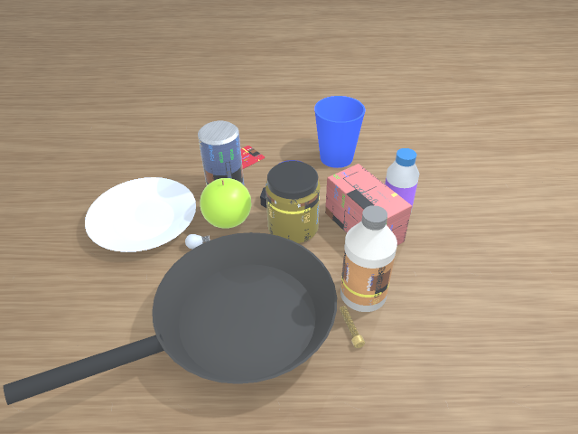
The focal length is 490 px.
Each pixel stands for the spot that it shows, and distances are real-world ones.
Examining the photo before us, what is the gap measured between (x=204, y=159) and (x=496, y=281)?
0.485 m

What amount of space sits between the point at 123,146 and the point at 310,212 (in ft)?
1.486

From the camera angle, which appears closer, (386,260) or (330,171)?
(386,260)

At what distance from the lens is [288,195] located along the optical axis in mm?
699

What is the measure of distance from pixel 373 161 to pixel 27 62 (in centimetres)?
92.5

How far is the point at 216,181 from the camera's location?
0.770 meters

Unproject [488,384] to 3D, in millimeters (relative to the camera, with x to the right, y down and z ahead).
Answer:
(243, 204, 595)

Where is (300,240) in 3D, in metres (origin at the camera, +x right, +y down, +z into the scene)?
(0.018, 0.036, 0.759)

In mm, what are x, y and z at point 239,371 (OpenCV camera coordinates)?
(-61, 192, 608)

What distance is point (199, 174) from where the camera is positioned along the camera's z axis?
2.949ft

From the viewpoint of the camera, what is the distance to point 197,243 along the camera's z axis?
753 millimetres

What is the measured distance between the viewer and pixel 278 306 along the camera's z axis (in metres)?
0.679

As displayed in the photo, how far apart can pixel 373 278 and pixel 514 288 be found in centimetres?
23.0

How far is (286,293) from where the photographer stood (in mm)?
695

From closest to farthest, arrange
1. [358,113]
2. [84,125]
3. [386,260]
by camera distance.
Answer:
[386,260] < [358,113] < [84,125]

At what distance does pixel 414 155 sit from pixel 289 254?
240 millimetres

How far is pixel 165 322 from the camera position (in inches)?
24.99

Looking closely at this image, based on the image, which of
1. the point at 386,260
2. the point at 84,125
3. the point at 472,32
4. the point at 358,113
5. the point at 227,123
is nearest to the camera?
the point at 386,260

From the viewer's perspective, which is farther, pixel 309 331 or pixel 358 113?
pixel 358 113

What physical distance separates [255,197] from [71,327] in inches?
13.91

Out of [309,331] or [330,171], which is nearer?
[309,331]

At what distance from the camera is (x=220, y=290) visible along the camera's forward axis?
0.700 meters

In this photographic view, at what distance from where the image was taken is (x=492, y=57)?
48.15 inches
